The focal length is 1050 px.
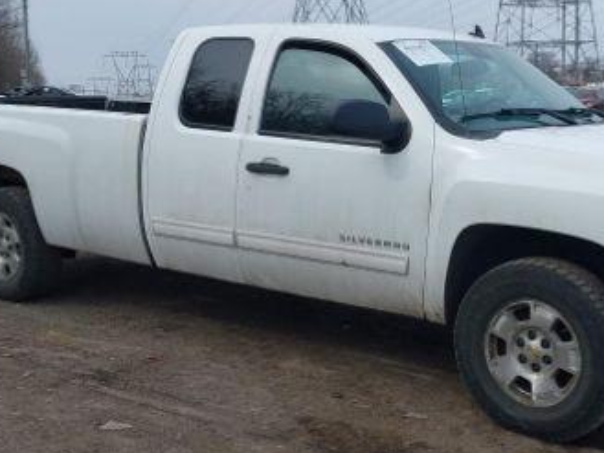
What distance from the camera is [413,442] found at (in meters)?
4.57

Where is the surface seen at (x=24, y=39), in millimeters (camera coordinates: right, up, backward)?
(-19132, 13017, -75154)

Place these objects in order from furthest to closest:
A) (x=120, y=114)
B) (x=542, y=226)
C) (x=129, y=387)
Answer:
(x=120, y=114) > (x=129, y=387) > (x=542, y=226)

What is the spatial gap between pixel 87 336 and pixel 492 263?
2.66m

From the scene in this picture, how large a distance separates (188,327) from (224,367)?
92 cm

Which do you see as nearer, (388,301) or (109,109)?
(388,301)

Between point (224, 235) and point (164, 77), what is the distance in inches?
41.5

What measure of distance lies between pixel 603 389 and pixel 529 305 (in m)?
0.49

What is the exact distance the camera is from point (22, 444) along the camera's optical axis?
15.2 feet

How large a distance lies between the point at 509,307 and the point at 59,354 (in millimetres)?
2704

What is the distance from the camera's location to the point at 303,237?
209 inches

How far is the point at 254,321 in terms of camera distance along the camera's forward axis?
21.7 feet

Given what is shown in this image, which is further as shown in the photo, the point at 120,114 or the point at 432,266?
the point at 120,114

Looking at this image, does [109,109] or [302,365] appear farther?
[109,109]

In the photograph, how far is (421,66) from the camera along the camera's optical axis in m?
5.19

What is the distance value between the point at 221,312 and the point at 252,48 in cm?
189

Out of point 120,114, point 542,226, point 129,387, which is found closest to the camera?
point 542,226

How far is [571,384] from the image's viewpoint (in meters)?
4.38

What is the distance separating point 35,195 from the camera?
6.88 m

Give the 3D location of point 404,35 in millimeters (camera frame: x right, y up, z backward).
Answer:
(544, 1012, -5513)

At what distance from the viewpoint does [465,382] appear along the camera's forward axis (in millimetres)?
4782

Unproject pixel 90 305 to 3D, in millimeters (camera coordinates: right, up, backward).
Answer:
(-1398, -527, -7165)

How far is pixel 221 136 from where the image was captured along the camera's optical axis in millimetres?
5719
